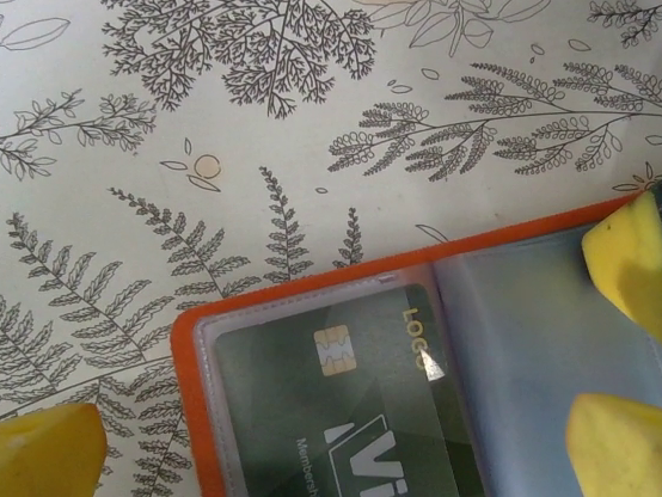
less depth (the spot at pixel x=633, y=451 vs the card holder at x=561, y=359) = The spot at pixel x=633, y=451
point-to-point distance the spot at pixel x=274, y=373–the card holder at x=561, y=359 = 7.4 centimeters
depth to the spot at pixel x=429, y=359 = 12.0 centimeters
